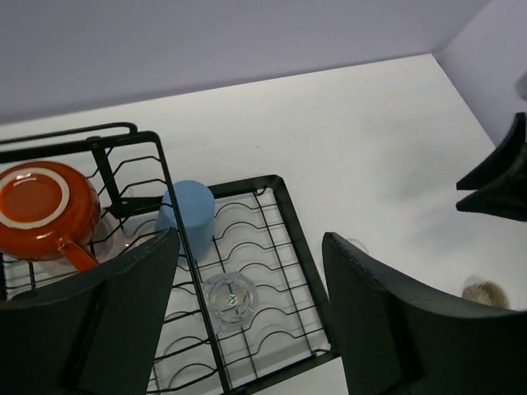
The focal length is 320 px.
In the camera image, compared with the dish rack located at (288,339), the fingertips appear higher.
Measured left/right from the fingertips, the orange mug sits 15.4 cm to the left.
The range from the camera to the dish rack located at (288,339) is 48.9 cm.
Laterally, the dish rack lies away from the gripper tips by 4.5 cm to the right.
